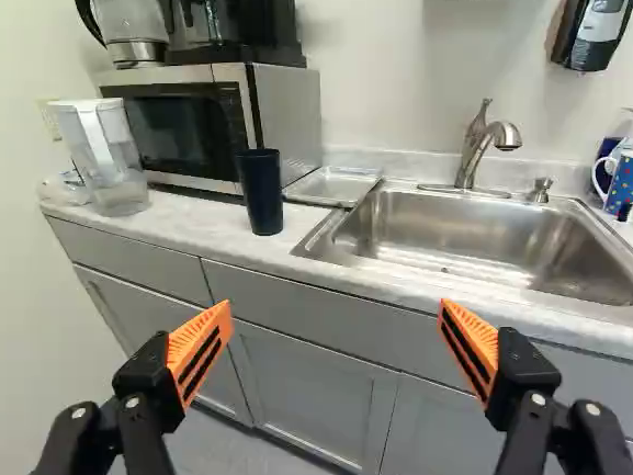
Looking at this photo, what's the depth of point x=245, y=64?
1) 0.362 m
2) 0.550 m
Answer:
2
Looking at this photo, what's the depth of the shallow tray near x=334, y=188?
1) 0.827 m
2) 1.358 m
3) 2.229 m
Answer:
1
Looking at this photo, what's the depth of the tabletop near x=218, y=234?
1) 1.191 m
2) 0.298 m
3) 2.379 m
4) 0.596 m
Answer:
4
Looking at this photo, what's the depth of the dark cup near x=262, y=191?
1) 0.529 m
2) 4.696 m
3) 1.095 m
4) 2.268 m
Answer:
1
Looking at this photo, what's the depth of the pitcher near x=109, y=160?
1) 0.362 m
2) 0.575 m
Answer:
2
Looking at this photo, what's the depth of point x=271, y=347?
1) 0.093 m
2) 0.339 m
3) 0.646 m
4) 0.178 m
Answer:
3
